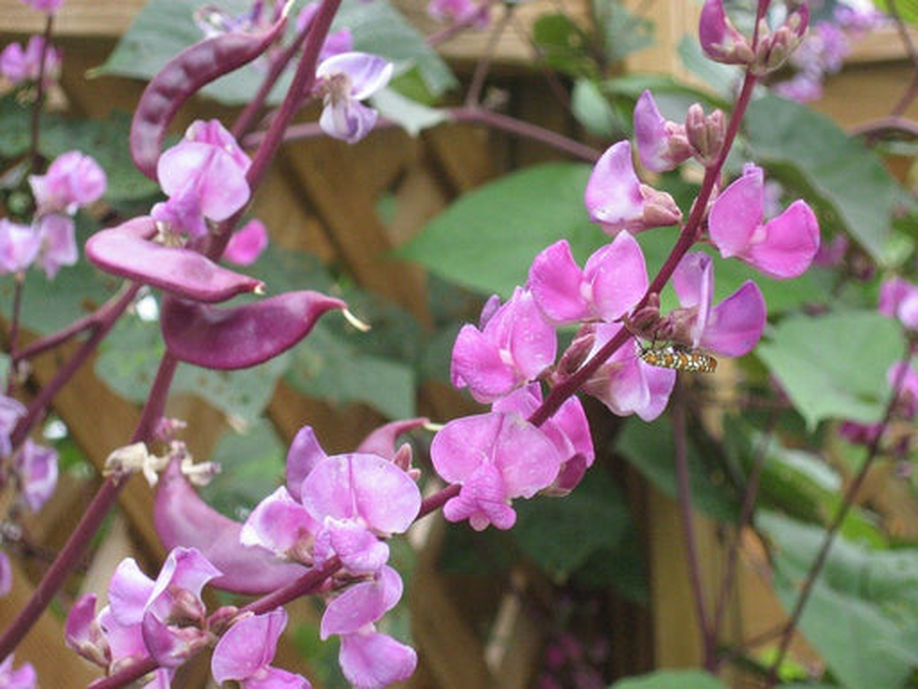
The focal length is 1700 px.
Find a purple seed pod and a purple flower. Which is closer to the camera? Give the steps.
Purple seed pod: at (241, 329), depth ≈ 39.8 cm
Purple flower: at (493, 465), depth ≈ 35.9 cm
Compare the depths: 35.9 < 39.8
Answer: purple flower
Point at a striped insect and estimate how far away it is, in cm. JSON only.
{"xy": [678, 357], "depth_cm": 35.7}
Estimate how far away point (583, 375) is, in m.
0.36
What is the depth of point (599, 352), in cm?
35.9
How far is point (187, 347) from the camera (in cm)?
39.6
